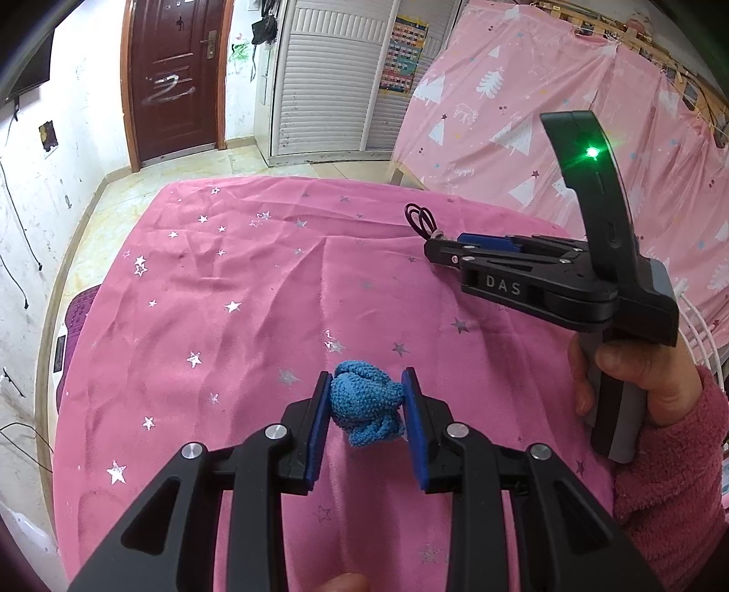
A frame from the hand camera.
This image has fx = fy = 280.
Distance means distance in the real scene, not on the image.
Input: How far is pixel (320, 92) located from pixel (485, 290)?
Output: approximately 80.8 in
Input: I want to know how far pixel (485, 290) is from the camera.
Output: approximately 5.7 in
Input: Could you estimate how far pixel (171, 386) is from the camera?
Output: approximately 4.9 in
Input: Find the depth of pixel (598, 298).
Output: approximately 3.5 in
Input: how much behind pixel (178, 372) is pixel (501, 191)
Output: approximately 39.0 in
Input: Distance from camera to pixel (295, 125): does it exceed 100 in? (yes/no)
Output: no
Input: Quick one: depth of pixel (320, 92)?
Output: approximately 58.6 in
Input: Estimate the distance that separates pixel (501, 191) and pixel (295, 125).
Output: approximately 57.6 in
